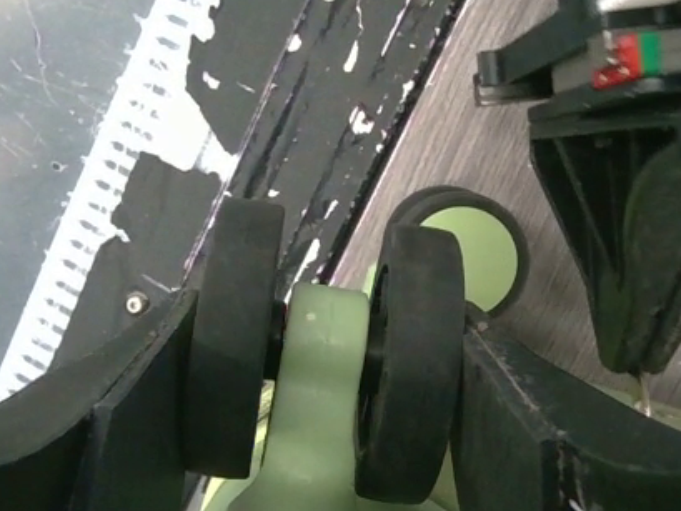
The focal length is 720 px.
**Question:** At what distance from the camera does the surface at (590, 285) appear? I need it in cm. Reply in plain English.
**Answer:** Measured from the camera, the surface at (590, 285) is 23.0 cm away.

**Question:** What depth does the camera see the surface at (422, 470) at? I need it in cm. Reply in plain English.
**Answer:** Looking through the camera, the surface at (422, 470) is about 12.8 cm away.

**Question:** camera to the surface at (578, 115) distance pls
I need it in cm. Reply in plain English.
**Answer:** From the viewpoint of this photo, the surface at (578, 115) is 18.1 cm away.

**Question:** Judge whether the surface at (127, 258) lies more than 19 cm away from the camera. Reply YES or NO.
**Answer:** YES

